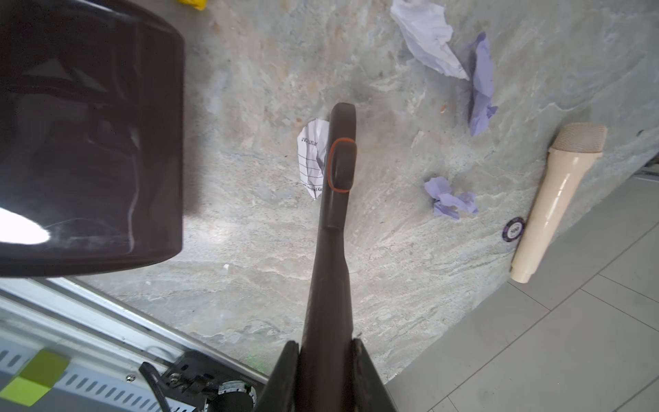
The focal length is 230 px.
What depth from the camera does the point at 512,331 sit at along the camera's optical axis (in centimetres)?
42.9

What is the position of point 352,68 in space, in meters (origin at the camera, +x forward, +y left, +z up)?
(0.225, -0.034, 0.141)

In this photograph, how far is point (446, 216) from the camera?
0.33 m

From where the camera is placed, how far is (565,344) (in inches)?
14.93

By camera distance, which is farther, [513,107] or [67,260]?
[513,107]

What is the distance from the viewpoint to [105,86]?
0.14 m

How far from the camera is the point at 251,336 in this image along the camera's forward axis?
0.32m

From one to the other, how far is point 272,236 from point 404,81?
0.697 feet

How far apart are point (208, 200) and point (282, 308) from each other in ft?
0.54

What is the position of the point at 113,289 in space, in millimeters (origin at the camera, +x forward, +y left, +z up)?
(247, 219, -65)

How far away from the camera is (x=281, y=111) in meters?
0.22

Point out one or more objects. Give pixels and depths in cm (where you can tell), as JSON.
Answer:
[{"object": "small round disc", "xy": [513, 229], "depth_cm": 36.8}, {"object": "white crumple", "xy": [428, 38], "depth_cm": 21.7}, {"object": "white lined scrap", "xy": [311, 160], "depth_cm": 24.6}, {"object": "lilac strip", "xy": [481, 84], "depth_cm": 23.2}, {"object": "brown brush handle", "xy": [335, 213]}, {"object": "lilac ball", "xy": [450, 198], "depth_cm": 27.2}]

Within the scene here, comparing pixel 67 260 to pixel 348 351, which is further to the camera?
pixel 67 260

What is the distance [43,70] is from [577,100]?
0.53 meters

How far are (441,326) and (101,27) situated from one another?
535mm

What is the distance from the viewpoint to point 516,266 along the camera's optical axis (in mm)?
388

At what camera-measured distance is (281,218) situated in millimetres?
265

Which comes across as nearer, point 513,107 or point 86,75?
point 86,75
